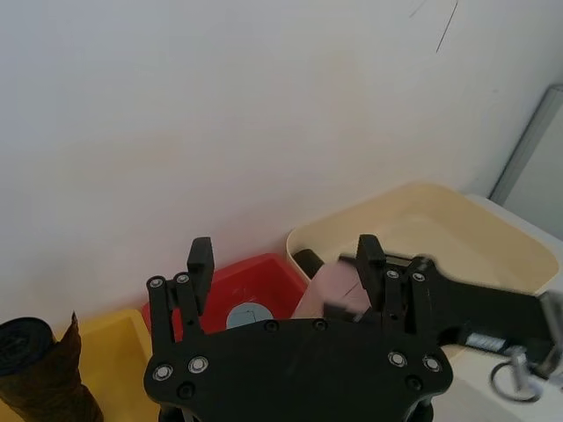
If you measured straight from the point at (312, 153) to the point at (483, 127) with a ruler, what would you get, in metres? 0.419
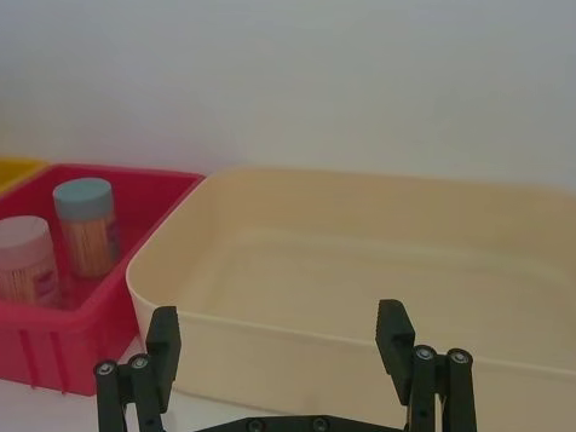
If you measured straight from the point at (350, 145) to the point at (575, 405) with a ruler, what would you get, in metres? 0.293
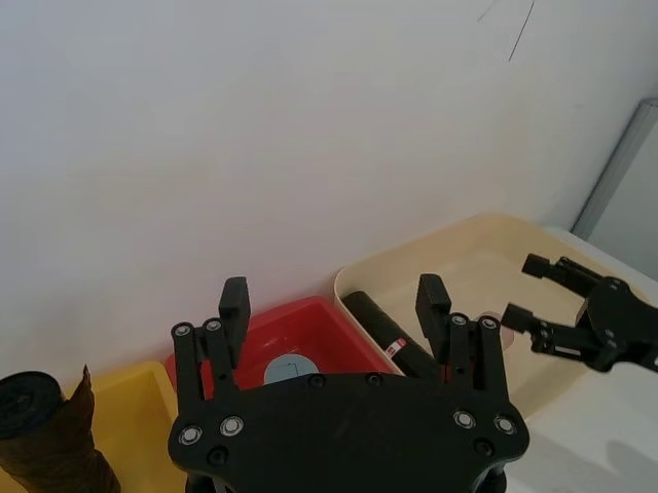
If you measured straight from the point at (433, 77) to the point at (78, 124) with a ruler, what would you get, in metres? 0.318
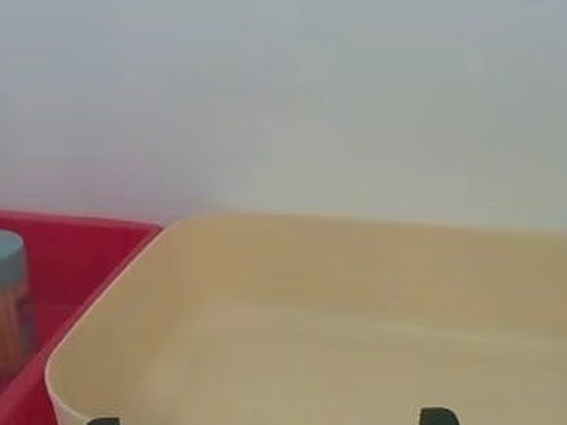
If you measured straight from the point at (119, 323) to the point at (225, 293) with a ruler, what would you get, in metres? 0.130
